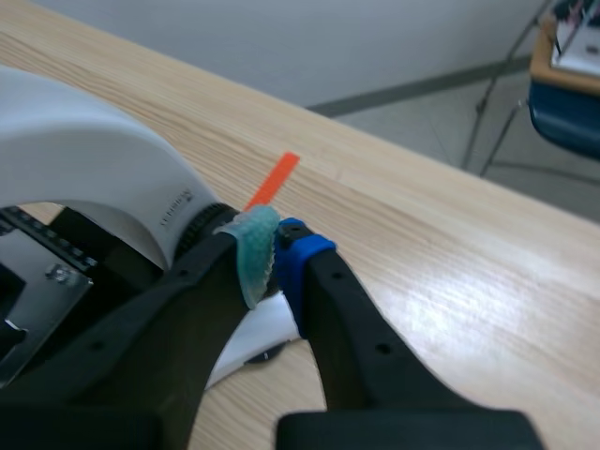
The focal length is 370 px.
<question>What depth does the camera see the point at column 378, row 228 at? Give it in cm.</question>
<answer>38.0</answer>
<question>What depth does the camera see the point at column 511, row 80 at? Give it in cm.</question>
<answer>143.4</answer>
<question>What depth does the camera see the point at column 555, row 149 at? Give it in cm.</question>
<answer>129.3</answer>
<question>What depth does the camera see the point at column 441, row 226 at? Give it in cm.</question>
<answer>37.5</answer>
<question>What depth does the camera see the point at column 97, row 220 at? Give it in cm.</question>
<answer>17.8</answer>
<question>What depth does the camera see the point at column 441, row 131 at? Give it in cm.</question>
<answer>135.0</answer>
